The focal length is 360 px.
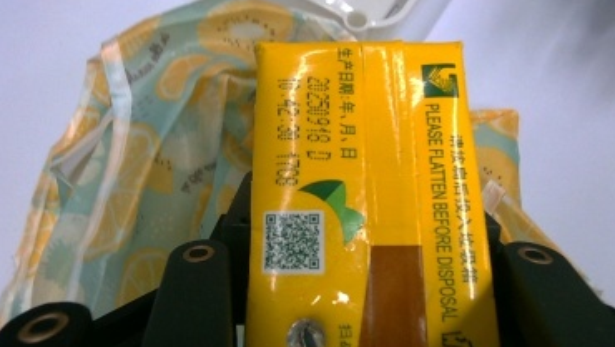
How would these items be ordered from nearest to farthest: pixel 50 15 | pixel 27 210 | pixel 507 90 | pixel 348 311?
pixel 348 311 → pixel 27 210 → pixel 507 90 → pixel 50 15

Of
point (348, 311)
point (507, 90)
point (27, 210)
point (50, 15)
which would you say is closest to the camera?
point (348, 311)

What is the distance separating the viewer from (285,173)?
0.075 meters

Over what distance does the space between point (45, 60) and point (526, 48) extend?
1.143ft

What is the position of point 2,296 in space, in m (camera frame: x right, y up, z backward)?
(-0.176, -0.071, -0.209)

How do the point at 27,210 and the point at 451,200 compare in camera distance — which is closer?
the point at 451,200

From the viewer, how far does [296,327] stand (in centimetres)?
6.8

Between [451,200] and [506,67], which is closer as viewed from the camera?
[451,200]

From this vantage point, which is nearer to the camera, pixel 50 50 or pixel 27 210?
pixel 27 210

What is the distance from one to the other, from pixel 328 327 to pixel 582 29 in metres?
0.314

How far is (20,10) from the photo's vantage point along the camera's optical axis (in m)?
0.272

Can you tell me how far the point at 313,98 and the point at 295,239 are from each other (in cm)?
3.1

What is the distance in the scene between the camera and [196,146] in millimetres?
167

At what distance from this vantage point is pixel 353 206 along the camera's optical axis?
7.3cm

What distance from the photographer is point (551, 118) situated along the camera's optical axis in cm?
24.4

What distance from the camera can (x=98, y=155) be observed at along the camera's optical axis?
0.171m

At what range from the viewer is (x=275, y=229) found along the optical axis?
0.073 meters

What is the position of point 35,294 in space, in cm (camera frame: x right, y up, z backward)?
(-12.0, -5.4, -16.0)

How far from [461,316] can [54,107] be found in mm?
280

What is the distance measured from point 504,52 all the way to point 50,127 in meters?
0.322

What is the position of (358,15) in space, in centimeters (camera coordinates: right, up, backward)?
(3.2, 9.9, -22.5)

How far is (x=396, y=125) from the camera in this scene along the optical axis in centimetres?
7.8
